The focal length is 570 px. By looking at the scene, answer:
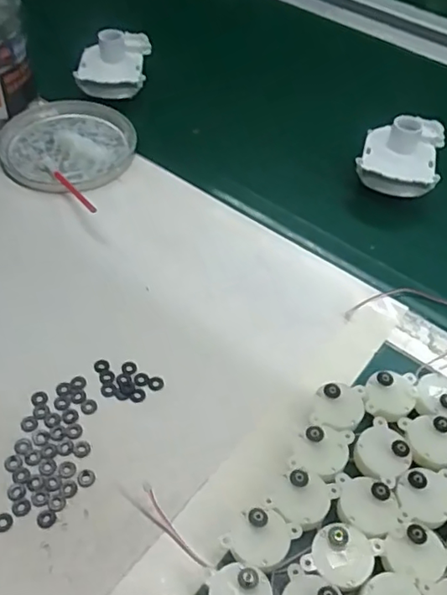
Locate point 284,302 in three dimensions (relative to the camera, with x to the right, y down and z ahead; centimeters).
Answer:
(4.7, 0.4, 44.3)

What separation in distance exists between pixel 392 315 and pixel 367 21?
0.536 metres

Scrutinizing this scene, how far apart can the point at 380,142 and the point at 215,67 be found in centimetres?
63.3

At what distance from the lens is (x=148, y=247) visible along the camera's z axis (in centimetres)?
46.5

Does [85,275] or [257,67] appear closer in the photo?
[85,275]

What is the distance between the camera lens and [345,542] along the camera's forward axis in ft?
0.998

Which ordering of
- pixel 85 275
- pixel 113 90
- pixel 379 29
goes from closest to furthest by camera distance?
pixel 85 275 < pixel 113 90 < pixel 379 29

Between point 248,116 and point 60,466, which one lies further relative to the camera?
point 248,116

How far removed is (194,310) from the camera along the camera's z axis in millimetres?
437

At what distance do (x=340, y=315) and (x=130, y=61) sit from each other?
1.253 ft

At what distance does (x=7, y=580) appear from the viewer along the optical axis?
0.991ft

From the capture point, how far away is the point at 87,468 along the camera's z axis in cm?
34.6

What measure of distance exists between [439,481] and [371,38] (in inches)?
25.58

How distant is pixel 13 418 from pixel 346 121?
2.659ft

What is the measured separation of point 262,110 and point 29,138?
2.057ft

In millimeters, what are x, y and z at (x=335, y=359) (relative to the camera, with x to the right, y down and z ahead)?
(80, 45, 416)

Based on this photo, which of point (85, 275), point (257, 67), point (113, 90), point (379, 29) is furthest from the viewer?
point (257, 67)

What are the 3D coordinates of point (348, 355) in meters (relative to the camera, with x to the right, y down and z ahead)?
(0.090, 0.042, 0.419)

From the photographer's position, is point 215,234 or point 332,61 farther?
point 332,61

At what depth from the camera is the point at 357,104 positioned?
948 millimetres

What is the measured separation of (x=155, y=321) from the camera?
422mm

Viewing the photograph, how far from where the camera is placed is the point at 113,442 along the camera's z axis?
35.9 cm

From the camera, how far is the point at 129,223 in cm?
48.3
